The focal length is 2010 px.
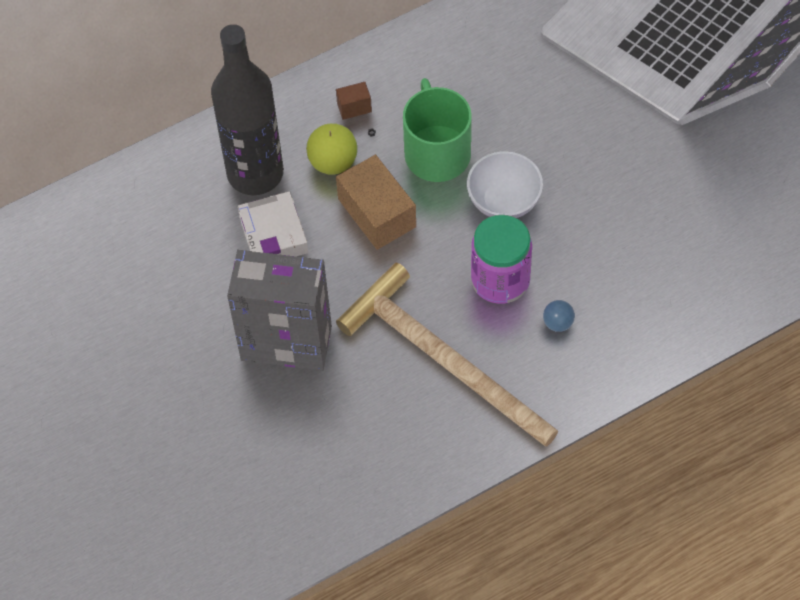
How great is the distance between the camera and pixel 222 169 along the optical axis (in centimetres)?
264.8

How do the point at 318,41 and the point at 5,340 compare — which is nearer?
the point at 5,340

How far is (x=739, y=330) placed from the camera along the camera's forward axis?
251.3cm

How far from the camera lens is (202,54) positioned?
2956 mm

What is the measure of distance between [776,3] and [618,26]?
0.720 feet

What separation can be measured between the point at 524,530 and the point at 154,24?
3.617 feet

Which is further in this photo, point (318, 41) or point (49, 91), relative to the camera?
point (318, 41)

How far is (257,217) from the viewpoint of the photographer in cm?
257.7

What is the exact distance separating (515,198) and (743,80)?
0.327 m

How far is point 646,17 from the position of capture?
2.732 m

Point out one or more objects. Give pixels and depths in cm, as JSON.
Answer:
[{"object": "bowl", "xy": [504, 184], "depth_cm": 262.0}, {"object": "hammer", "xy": [439, 351], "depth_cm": 248.2}]

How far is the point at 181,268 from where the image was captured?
8.455ft

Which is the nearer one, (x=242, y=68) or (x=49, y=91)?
(x=242, y=68)

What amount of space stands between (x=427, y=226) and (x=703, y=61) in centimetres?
44.5

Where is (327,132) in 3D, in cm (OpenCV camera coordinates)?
(-9.4, -21.7, 259.8)

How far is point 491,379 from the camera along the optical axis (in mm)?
2466

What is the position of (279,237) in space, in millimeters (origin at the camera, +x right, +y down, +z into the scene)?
(-154, -80, 2562)

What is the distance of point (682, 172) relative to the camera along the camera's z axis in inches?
103.43
